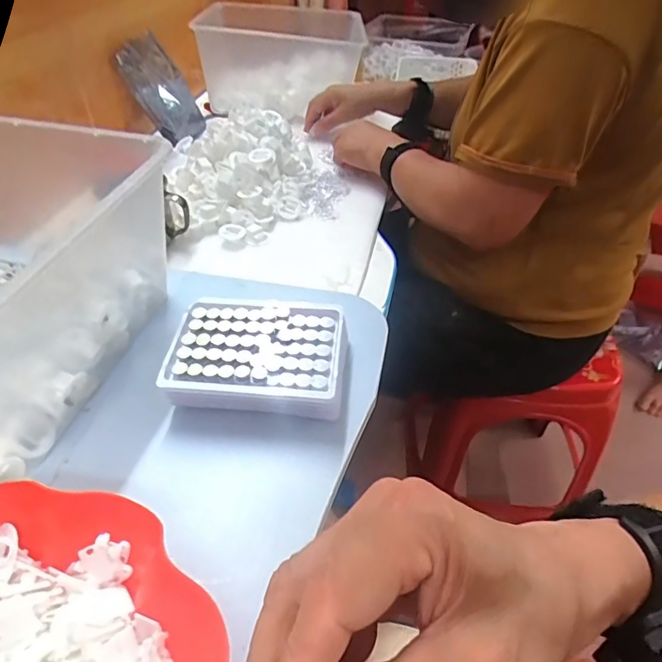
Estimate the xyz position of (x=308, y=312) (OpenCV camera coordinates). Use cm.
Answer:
(-1.8, -1.5, 42.2)

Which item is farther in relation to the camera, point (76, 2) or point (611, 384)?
point (611, 384)

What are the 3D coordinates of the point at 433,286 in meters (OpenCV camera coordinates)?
(0.139, -0.060, 0.696)

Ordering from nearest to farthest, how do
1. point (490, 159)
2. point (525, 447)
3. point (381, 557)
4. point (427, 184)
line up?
point (381, 557) < point (490, 159) < point (427, 184) < point (525, 447)

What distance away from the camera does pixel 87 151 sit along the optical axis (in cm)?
50.2

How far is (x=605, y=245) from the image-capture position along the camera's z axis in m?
0.640

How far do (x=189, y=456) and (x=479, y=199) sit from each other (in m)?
0.399

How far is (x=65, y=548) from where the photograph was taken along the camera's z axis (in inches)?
11.04

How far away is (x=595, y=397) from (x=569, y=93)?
0.449 metres

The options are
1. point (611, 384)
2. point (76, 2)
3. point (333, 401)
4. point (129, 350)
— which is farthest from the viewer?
point (611, 384)

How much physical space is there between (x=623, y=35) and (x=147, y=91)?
25.90 inches

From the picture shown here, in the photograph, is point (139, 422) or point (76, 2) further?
point (76, 2)

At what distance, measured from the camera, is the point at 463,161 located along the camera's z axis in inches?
22.12

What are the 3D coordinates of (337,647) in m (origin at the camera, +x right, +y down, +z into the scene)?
(0.002, 0.097, 0.158)

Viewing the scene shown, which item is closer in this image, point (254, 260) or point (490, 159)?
point (490, 159)

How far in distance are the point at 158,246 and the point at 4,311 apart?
0.129 metres

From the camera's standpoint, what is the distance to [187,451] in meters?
0.371

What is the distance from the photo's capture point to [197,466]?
1.188 feet

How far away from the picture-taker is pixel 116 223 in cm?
44.3

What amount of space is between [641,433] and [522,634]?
4.368 feet

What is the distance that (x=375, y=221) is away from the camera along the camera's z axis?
69.0cm

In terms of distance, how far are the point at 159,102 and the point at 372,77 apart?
81.5 centimetres

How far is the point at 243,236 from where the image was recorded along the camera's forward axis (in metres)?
0.640
